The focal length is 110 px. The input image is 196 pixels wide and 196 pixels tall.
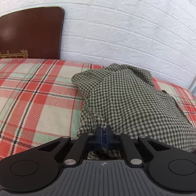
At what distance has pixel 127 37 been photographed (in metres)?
0.42

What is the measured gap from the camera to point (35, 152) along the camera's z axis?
0.205 ft

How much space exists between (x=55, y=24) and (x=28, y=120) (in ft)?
1.24

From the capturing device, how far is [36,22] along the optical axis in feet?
1.13

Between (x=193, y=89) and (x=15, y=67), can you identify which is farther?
(x=193, y=89)

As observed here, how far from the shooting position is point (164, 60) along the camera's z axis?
0.47 meters

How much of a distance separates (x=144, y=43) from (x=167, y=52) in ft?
0.43

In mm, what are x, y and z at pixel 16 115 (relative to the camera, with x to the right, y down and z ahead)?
(-202, 40, 224)

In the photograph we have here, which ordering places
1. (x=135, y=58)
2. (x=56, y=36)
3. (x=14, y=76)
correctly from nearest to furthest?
1. (x=14, y=76)
2. (x=56, y=36)
3. (x=135, y=58)

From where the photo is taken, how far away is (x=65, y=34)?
0.41 metres

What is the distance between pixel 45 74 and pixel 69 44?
0.18 m

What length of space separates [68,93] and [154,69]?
0.43 meters

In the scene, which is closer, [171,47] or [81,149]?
[81,149]

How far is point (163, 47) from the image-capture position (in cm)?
42.7

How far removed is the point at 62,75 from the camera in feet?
1.22

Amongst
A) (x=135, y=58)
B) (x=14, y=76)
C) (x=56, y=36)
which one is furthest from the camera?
(x=135, y=58)

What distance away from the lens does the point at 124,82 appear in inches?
8.71

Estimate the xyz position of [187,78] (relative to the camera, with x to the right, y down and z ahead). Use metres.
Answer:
(0.537, -0.126, 0.519)

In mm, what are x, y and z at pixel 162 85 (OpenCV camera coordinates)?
(286, -59, 440)

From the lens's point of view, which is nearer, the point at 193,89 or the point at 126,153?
the point at 126,153

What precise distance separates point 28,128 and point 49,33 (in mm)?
383

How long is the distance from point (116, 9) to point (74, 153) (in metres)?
0.48

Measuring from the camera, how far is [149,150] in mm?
67
